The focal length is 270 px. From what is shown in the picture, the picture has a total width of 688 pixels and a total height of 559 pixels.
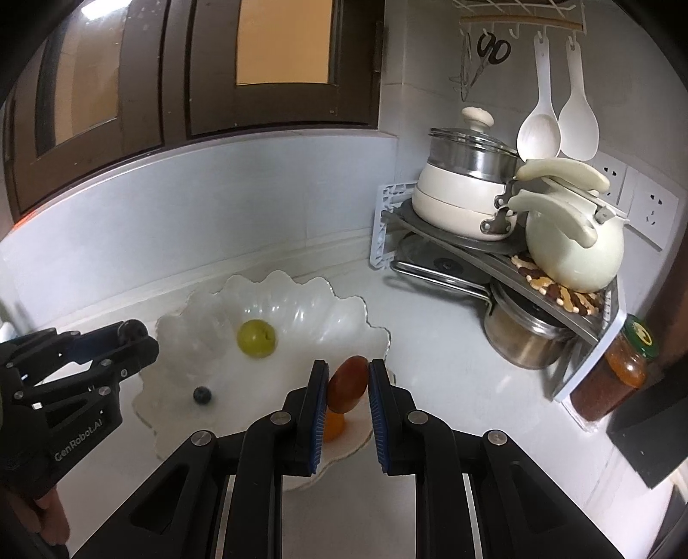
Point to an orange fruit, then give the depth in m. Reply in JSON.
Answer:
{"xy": [333, 426], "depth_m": 0.223}

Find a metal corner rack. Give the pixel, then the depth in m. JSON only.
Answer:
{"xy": [495, 259], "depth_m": 0.309}

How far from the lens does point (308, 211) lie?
1.412 feet

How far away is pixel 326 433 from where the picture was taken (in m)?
0.220

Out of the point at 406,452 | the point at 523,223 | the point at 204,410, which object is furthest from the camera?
the point at 523,223

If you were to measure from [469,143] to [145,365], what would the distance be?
0.409m

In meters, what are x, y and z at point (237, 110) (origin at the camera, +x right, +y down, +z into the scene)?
(-0.178, -0.296, 0.320)

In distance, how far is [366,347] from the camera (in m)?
0.294

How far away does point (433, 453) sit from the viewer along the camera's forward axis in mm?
56

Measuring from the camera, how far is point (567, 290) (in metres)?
0.255

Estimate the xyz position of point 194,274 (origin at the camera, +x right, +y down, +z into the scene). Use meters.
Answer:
(-0.250, -0.034, 0.380)

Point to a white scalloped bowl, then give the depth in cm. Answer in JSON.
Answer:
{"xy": [301, 297], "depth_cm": 34.7}

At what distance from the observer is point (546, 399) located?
0.275 m

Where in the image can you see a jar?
[619, 370]

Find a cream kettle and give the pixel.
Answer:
(574,245)

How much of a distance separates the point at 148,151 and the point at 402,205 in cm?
43.5

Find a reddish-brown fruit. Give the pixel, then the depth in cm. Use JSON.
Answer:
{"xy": [348, 383], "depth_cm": 10.2}

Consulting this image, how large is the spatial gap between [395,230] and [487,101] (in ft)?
0.962

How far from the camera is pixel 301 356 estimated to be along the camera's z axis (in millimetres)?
321

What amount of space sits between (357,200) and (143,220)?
368 millimetres

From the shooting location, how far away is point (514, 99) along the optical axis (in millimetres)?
257

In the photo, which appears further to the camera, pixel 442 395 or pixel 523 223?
pixel 523 223

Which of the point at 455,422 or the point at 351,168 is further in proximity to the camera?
the point at 351,168
